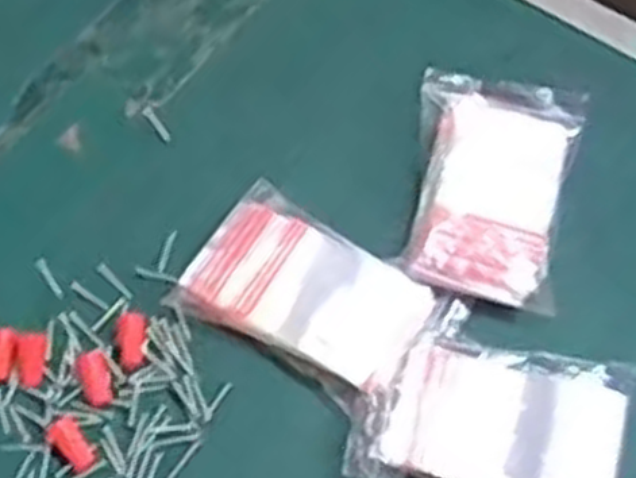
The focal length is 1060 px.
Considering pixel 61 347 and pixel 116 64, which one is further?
pixel 116 64

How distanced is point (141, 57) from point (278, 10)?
74 millimetres

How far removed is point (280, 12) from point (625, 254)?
0.215 metres

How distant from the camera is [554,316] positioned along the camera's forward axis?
1.487 feet

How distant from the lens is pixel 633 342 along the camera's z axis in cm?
45.4

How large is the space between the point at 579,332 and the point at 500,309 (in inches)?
1.42

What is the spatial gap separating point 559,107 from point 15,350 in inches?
10.72

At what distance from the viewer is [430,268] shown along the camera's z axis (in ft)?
1.492

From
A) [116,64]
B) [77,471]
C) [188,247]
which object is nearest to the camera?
[77,471]

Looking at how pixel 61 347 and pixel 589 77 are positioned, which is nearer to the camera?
pixel 61 347

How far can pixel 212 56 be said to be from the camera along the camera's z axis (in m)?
0.538

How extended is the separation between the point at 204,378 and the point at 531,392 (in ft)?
0.453

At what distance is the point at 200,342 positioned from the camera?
46.2cm

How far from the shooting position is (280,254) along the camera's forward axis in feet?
1.526

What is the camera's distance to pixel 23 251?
48.7 centimetres

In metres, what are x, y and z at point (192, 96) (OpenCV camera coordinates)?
(-0.062, -0.071, 0.530)

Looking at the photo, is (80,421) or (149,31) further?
(149,31)

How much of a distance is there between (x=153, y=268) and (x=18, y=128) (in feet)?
0.338

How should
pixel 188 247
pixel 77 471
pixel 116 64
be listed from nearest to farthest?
pixel 77 471
pixel 188 247
pixel 116 64

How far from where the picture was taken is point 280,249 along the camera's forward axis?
466mm

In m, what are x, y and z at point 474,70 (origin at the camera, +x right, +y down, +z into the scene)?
(0.079, -0.085, 0.533)

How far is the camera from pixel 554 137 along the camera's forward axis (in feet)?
1.642

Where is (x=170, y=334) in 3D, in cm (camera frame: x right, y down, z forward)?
(-6.4, 4.2, 46.5)
